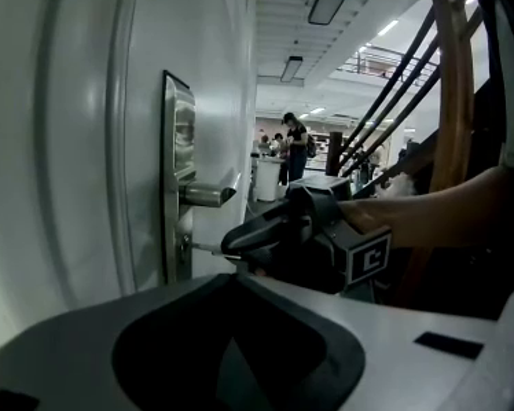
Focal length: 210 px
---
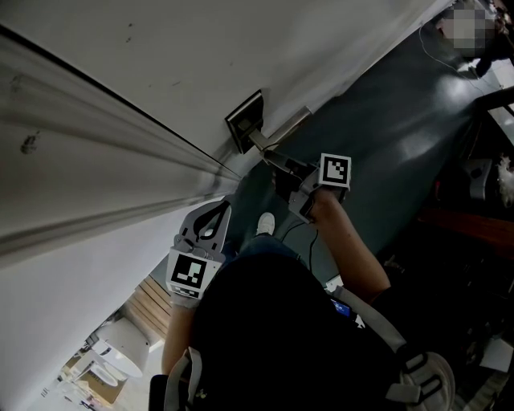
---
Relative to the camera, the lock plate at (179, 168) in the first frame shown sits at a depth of twenty centimetres.
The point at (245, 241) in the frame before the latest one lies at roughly twenty-four centimetres from the camera.
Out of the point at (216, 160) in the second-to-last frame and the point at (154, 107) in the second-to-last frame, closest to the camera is the point at (154, 107) in the second-to-last frame.
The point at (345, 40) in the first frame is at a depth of two hundred nine centimetres.
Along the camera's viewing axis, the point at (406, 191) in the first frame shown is one hundred forty-six centimetres out.
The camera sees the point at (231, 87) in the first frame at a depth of fifty-four centimetres.
